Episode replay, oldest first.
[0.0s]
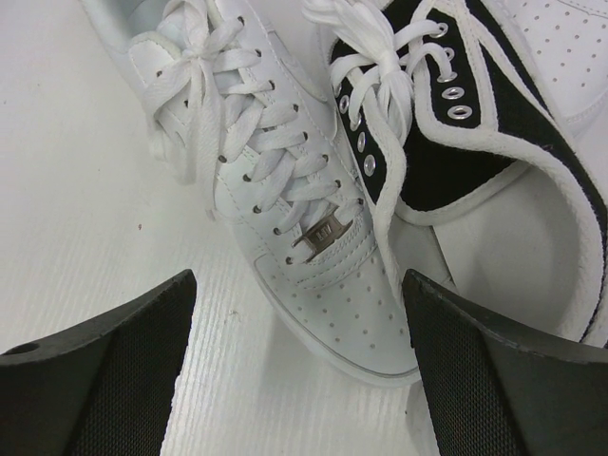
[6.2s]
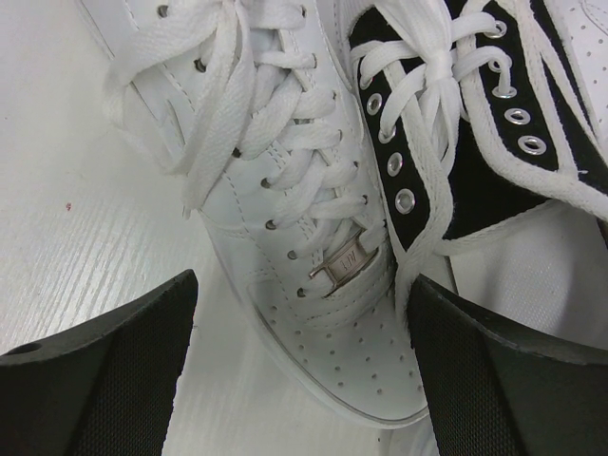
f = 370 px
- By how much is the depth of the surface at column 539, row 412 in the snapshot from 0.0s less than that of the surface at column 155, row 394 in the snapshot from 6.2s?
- 0.043 m
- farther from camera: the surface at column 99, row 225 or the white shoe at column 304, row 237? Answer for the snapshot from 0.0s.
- the surface at column 99, row 225
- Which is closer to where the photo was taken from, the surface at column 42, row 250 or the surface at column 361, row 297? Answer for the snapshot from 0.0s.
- the surface at column 361, row 297
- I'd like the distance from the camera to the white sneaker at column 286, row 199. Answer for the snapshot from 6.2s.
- roughly 0.116 m
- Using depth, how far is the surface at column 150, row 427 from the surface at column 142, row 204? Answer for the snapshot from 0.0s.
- roughly 0.166 m
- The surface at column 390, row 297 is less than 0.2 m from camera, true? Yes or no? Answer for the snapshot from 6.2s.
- yes
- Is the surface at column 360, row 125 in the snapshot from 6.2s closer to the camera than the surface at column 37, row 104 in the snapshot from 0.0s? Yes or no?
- yes
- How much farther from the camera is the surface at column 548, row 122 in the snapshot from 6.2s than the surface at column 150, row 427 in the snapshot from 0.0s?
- 0.024 m
